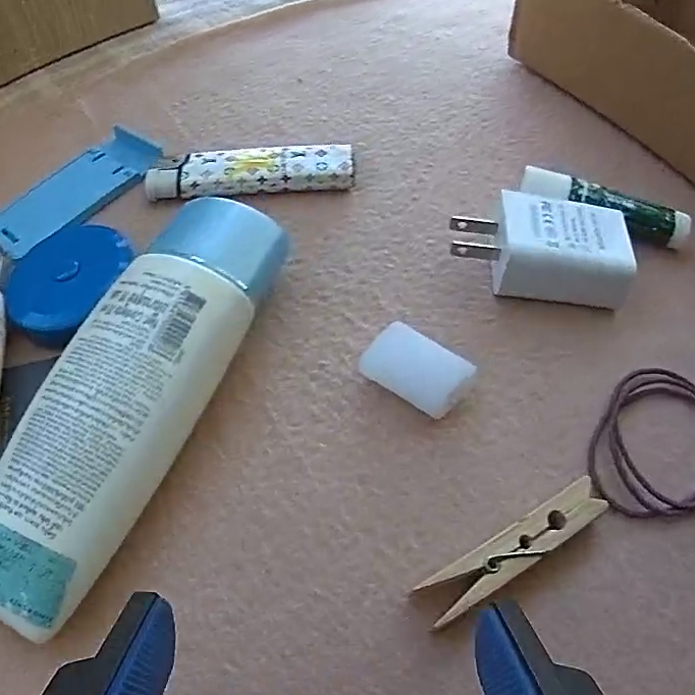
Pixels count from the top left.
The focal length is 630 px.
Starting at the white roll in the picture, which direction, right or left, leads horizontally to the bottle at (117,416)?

Left

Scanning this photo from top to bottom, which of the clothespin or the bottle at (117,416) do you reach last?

The clothespin

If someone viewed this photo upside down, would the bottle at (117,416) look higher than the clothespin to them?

No

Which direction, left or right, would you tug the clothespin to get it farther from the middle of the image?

Right

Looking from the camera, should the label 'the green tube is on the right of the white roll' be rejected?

No

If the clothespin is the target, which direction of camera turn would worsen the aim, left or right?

Left

